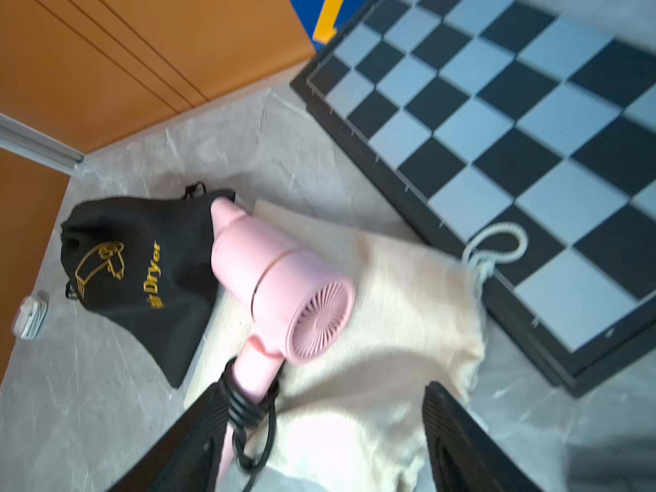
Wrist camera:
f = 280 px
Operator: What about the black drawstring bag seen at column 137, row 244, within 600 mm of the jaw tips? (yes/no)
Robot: yes
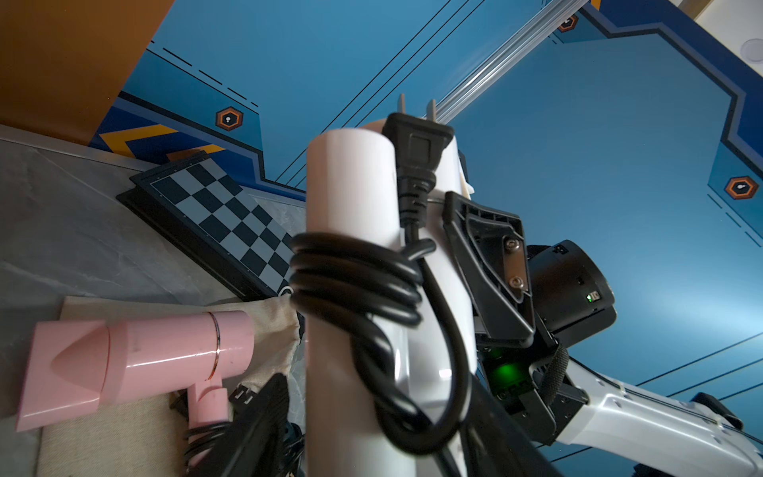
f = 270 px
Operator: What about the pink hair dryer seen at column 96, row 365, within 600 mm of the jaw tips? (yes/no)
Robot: yes
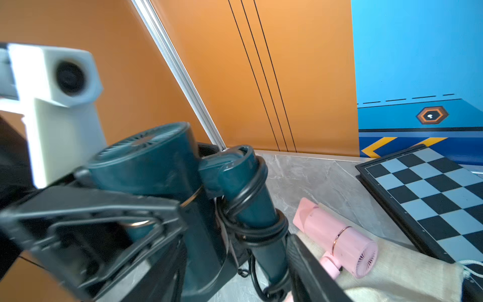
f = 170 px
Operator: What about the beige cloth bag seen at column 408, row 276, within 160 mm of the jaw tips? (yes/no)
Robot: no
